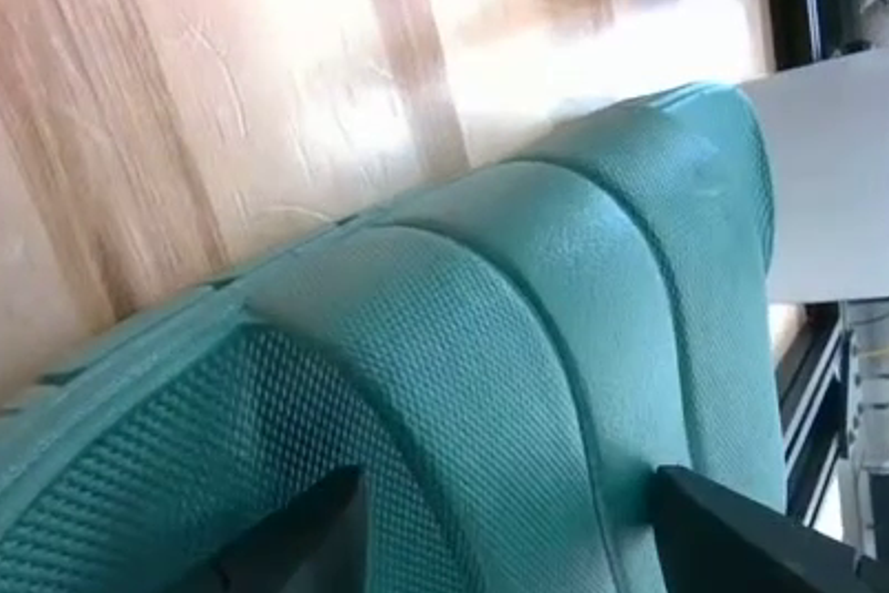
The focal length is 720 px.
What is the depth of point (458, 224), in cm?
10.5
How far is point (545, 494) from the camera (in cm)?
10.3
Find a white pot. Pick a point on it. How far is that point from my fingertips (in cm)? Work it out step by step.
Where the fingertips would meet: at (532, 492), depth: about 10.9 cm
White pot: at (834, 107), depth: about 26.2 cm
Forward = object depth - fingertip depth = 26.2 - 10.9 = 15.3 cm
Right of the fingertips: about 12.6 cm
Down from the fingertips: about -11.5 cm
Distance = sqrt(forward^2 + right^2 + down^2) = sqrt(15.3^2 + 12.6^2 + (-11.5)^2) = 22.9 cm
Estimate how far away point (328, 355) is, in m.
0.088
